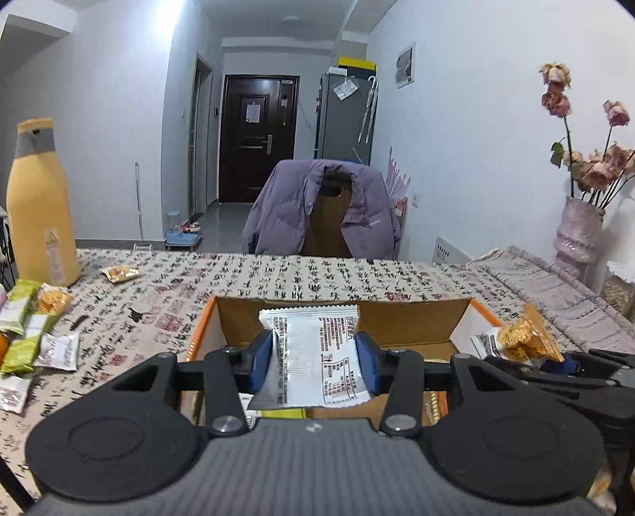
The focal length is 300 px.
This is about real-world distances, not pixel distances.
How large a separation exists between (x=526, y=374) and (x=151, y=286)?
0.516m

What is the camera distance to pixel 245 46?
3524 mm

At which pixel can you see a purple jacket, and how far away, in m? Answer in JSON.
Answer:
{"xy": [284, 212], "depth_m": 1.123}

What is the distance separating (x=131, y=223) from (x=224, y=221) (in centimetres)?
131.7

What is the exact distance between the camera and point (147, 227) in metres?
2.467

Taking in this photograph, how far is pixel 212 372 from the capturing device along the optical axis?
0.277 feet

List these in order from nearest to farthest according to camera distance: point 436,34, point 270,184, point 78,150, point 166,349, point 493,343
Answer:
point 493,343
point 166,349
point 270,184
point 436,34
point 78,150

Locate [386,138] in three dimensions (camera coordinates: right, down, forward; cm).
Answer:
(63.5, -112.3, 242.8)

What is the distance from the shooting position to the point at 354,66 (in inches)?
103.93

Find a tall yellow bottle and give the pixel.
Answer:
(39,210)

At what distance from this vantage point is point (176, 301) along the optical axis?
16.41 inches

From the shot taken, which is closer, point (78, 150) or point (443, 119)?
point (443, 119)

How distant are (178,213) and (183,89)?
133.9 cm

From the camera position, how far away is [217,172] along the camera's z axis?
173.92 inches

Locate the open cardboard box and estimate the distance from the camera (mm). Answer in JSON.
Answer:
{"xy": [416, 316], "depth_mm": 352}

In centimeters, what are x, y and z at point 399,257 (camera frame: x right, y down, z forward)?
(62.0, -5.4, 211.4)

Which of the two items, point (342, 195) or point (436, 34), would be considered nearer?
point (342, 195)

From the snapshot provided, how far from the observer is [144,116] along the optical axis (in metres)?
2.077

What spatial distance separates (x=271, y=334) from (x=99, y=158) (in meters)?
3.009

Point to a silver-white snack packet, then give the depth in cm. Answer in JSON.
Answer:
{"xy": [317, 357], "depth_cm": 13.2}

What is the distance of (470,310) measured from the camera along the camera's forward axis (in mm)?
350
